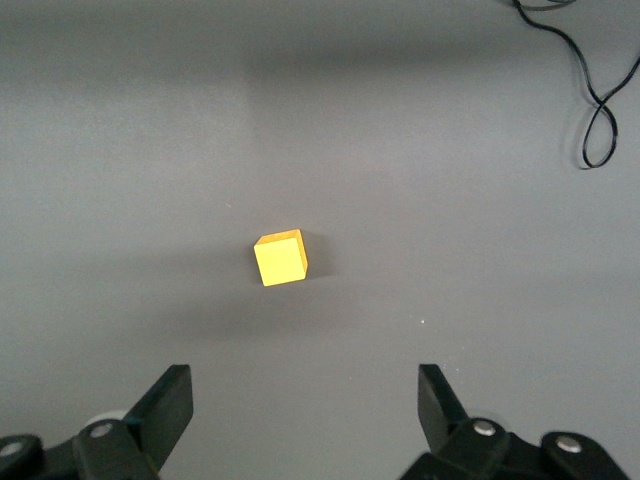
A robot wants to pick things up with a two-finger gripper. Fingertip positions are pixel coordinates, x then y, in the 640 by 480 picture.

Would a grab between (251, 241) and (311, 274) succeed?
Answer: Yes

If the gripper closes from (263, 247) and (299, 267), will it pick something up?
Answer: No

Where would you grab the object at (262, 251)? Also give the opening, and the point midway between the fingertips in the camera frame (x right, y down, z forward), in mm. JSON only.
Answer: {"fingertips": [[254, 260], [311, 249]], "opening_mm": 71, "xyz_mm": [-48, 16, 468]}

